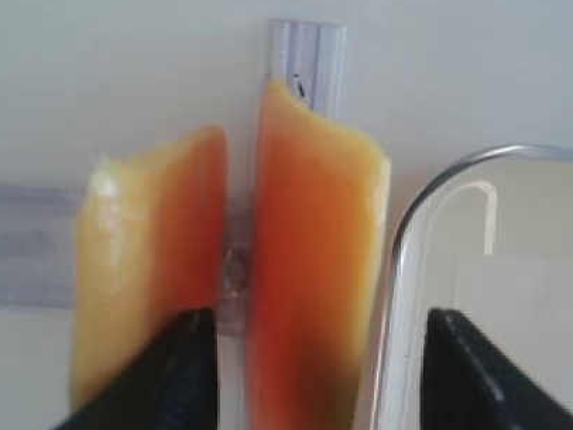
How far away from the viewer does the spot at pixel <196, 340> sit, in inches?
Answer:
Around 4.2in.
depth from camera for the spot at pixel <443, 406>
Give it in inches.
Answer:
The depth is 4.0in.
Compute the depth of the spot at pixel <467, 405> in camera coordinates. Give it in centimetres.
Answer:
It's roughly 9.1cm from the lens.
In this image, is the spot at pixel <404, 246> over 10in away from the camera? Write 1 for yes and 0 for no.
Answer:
0
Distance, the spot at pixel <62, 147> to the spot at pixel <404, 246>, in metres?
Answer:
About 0.097m, straight-line.
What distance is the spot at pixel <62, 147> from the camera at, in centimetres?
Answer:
Around 19.0cm.
